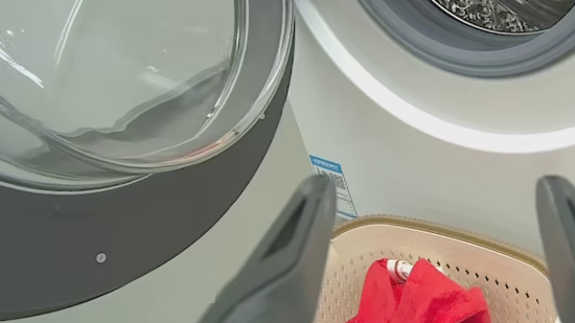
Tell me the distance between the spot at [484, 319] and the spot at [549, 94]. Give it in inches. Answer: Roughly 8.9 in in a straight line.
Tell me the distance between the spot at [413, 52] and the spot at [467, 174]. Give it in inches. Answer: Roughly 5.9 in in a straight line.
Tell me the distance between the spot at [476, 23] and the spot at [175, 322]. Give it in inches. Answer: Roughly 22.6 in in a straight line.
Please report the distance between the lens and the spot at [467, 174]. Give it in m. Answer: I'd estimate 0.554 m.
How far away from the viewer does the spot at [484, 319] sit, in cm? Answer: The camera is 48.1 cm from the spot at [484, 319].
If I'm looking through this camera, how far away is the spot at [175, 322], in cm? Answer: It's roughly 77.9 cm from the lens.
